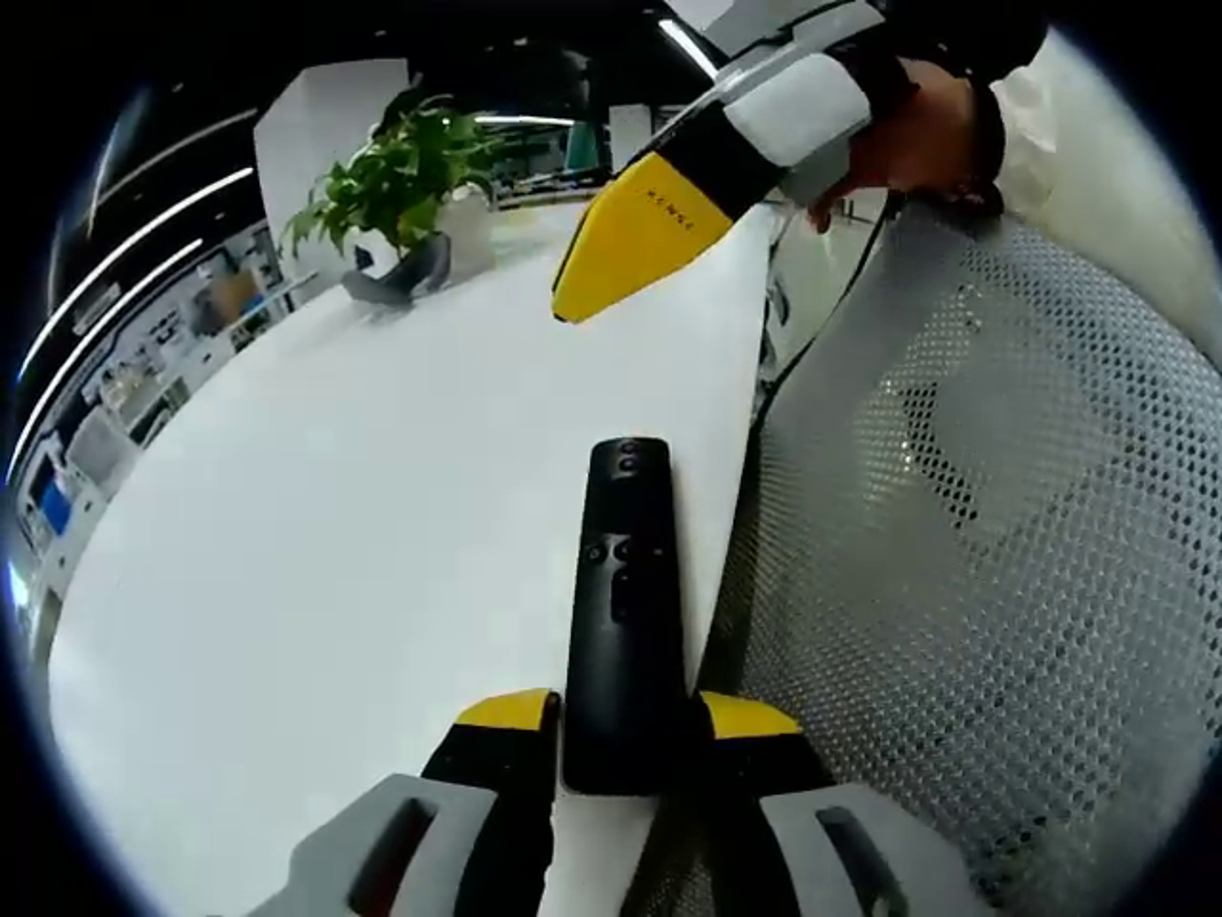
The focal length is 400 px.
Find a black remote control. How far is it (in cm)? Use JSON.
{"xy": [625, 696], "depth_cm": 10.7}
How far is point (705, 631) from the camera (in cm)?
13.9
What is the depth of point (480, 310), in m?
0.391
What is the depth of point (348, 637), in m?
0.140
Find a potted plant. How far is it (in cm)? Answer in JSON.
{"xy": [379, 195], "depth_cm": 38.8}
